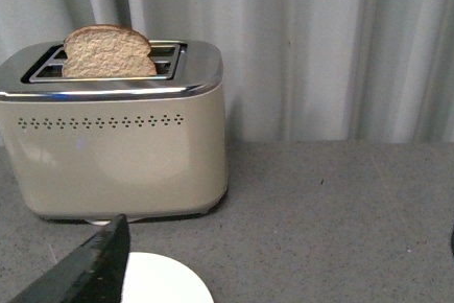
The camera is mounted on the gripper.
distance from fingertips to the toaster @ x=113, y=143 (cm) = 37
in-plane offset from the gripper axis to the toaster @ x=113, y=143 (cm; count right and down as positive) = -15, 16
